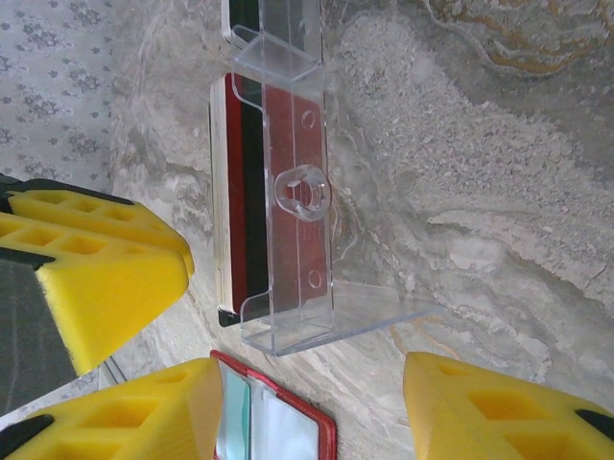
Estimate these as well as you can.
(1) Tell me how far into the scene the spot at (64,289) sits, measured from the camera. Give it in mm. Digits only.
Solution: 95
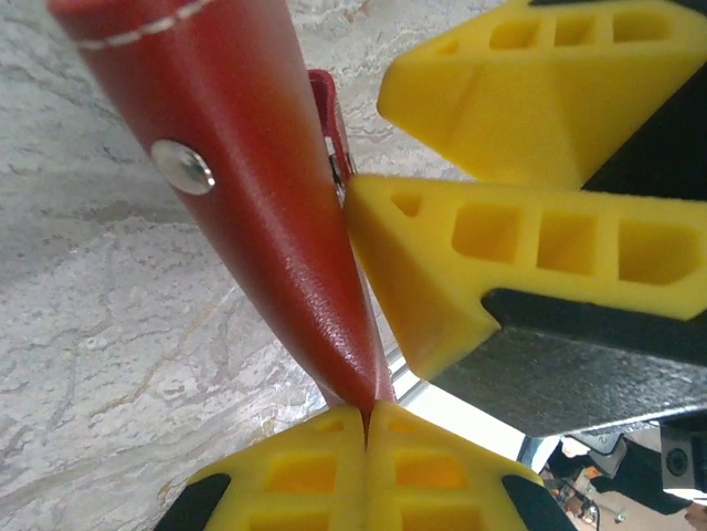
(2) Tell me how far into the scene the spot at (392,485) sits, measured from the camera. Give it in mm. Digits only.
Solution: 60
